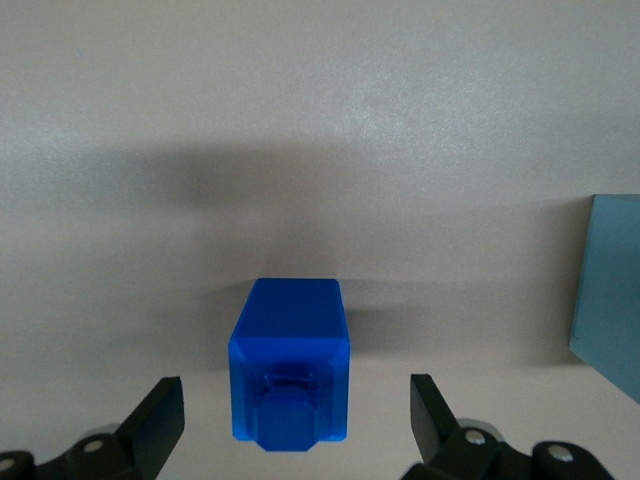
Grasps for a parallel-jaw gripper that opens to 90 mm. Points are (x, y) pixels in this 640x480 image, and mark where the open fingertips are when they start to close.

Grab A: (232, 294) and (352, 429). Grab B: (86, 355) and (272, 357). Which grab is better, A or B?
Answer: A

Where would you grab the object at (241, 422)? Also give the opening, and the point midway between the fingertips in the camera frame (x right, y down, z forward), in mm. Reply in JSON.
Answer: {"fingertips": [[212, 366], [370, 366]], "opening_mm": 69, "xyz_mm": [-14, 55, 168]}

